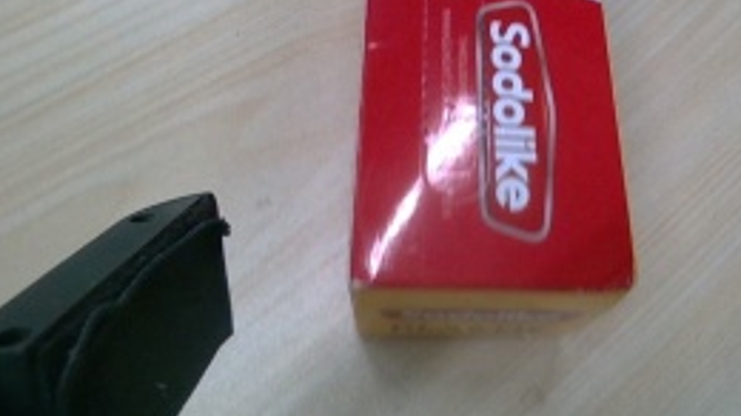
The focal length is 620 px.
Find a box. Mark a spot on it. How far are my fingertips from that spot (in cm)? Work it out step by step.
Where the fingertips would meet: at (514, 215), depth ≈ 11.4 cm
Box: at (494, 246), depth ≈ 11.8 cm
Forward = object depth - fingertip depth = 11.8 - 11.4 = 0.4 cm
Right of the fingertips ≈ -0.3 cm
Down from the fingertips ≈ 0.6 cm
Distance = √(forward² + right² + down²) = √(0.4² + (-0.3)² + 0.6²) = 0.8 cm
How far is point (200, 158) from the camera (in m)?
0.17
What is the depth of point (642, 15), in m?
0.20
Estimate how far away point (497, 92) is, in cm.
13.0
